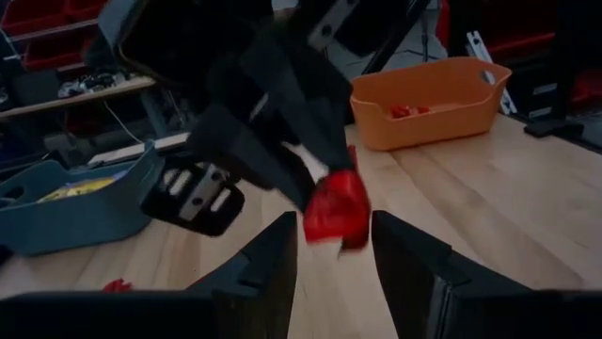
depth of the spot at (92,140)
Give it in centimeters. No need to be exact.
345 cm
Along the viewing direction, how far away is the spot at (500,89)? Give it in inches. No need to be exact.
15 in
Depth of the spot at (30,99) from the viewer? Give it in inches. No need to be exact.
87 in
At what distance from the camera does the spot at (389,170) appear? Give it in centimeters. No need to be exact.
39 cm
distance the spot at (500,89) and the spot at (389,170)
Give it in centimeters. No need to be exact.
17 cm
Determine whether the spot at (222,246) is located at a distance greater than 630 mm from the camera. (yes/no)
No
